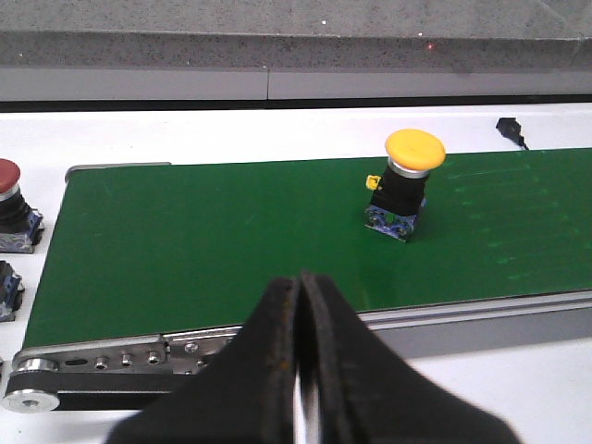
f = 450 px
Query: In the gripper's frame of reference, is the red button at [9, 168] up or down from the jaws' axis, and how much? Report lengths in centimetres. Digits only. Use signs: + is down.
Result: 2.5
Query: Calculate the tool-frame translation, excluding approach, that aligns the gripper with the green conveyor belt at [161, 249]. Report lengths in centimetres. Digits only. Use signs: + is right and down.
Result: (-9.0, 6.7)
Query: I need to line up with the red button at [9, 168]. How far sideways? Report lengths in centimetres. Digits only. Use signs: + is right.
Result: -21.2
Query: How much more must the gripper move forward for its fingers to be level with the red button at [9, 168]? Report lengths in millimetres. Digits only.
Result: 239
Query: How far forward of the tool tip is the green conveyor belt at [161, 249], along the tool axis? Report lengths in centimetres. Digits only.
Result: 18.6
